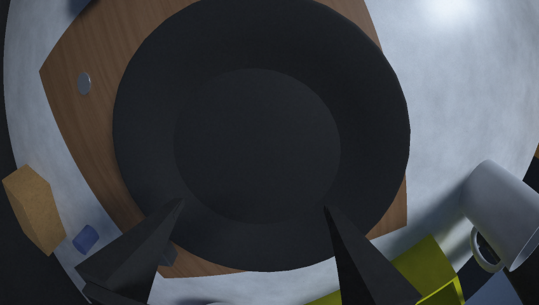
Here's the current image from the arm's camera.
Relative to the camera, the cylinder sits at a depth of 8.4 inches.
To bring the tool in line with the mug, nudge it right.
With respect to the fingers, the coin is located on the left.
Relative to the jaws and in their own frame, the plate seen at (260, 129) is 0.1 inches right, 1.1 inches up and 2.2 inches forward.
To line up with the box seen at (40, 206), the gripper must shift left.
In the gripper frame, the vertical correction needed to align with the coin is 3.1 inches up.
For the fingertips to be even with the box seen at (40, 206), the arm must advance 1.5 inches.
